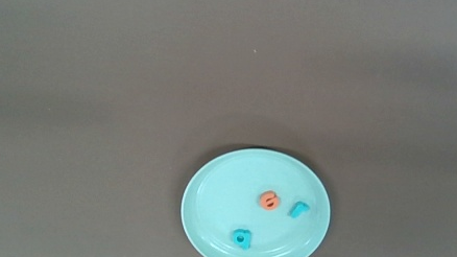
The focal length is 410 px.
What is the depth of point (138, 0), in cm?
45.1
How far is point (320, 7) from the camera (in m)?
0.449
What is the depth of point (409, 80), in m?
0.482
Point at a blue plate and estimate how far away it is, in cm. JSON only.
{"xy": [248, 238], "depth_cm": 57.2}
